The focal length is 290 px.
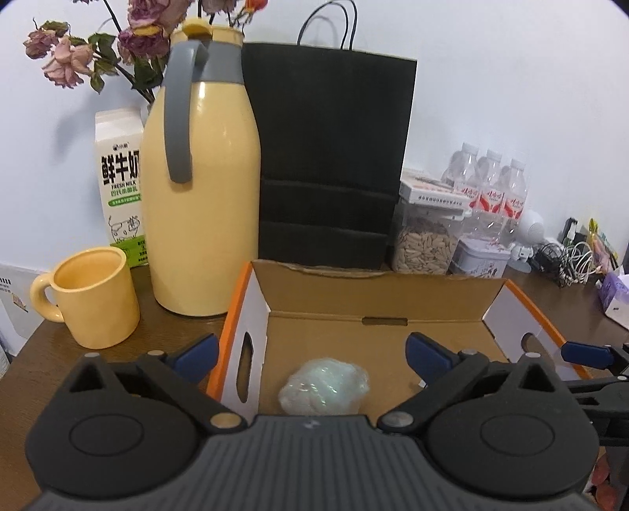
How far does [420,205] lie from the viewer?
1.204 ft

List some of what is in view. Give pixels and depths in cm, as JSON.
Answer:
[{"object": "milk carton", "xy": [120, 181], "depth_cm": 32.0}, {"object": "yellow jug", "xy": [201, 197], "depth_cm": 25.2}, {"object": "black paper bag", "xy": [330, 157], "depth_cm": 38.3}, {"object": "open cardboard box", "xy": [377, 291], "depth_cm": 32.2}, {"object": "yellow mug", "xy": [94, 299], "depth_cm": 21.9}, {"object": "crumpled iridescent plastic ball", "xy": [324, 387], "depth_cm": 18.8}]

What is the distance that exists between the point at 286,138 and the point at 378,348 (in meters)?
0.291

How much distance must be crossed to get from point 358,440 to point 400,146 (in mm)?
385

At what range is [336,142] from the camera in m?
0.373

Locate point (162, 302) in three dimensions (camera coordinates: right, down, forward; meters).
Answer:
(-0.175, 0.047, 0.311)

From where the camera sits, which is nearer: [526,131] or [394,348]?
[394,348]

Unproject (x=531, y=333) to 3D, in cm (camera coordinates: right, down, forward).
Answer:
(25.2, 8.2, 26.1)

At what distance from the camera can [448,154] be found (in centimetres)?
48.9

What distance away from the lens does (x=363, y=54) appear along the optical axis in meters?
0.314

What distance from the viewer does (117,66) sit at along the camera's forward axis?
26.1cm

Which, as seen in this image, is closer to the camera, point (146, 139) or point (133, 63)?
point (146, 139)

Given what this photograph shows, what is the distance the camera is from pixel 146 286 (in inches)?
13.79

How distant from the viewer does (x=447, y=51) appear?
0.388m

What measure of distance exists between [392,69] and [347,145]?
0.126m

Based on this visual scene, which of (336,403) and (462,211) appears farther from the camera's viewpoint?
(462,211)

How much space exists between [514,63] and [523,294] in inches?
18.72

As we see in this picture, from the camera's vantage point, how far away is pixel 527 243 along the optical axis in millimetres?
517
